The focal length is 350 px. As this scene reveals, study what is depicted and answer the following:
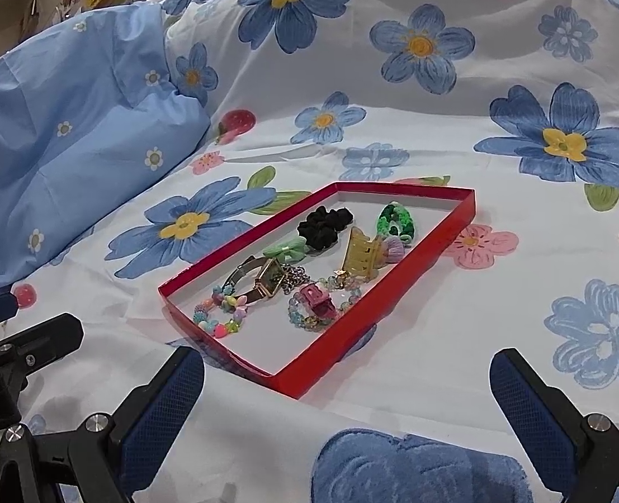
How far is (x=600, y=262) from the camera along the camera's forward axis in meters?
0.22

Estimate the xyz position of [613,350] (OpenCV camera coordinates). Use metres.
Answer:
(0.198, 0.067, 0.154)

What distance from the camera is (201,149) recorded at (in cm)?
78.6

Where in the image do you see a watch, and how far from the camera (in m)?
(265, 283), 0.319 m

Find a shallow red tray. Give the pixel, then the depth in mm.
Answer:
(396,290), 256 mm

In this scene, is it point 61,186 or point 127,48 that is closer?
point 61,186

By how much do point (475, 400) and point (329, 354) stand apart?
0.10 meters

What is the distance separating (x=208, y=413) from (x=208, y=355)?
3.42 inches

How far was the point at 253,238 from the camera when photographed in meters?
0.41

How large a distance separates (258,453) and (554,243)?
0.29 m

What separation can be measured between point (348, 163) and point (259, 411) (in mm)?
450

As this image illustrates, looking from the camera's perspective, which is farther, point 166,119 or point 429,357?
point 166,119

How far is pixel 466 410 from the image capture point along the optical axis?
16.1cm

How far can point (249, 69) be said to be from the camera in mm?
674

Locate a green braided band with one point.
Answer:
[396,219]

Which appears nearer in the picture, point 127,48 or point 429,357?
point 429,357

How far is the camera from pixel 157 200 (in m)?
0.62

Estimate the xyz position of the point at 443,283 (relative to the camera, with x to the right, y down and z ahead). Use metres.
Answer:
(0.110, 0.027, 0.267)

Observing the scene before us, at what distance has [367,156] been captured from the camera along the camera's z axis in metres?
0.53

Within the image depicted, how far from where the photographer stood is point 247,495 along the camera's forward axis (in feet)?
0.44
